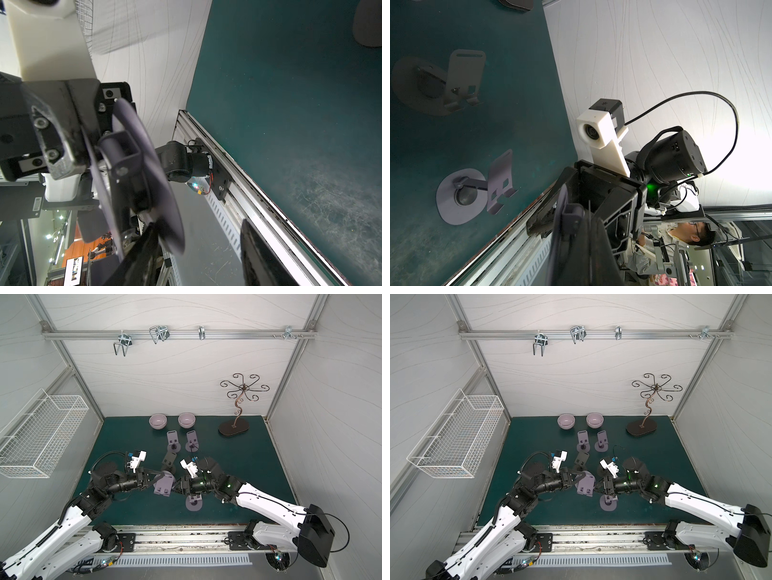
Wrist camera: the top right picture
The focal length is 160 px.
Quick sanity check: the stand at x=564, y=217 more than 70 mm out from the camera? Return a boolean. True
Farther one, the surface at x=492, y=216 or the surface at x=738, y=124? Comparing the surface at x=738, y=124 and the surface at x=492, y=216, the more distant object is the surface at x=738, y=124.
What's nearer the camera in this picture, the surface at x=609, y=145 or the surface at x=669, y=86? Depth-wise, of the surface at x=609, y=145 and the surface at x=669, y=86, the nearer is the surface at x=609, y=145.
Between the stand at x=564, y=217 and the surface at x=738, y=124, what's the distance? From the stand at x=564, y=217 to the surface at x=738, y=124 it is 796 mm.
